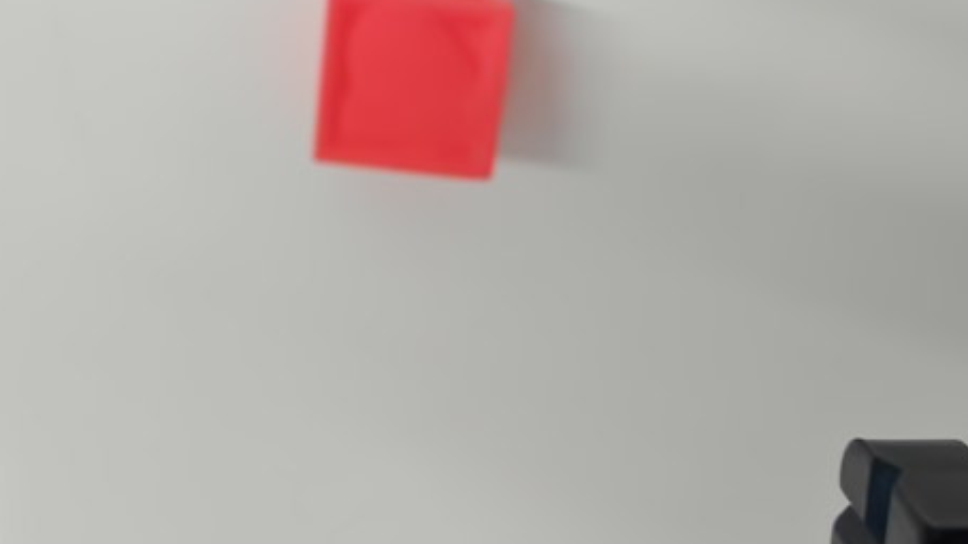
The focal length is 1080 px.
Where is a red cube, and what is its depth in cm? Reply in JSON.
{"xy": [418, 48], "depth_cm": 31.3}
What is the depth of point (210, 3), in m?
0.357
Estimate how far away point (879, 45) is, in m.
0.362
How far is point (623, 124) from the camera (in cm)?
36.9
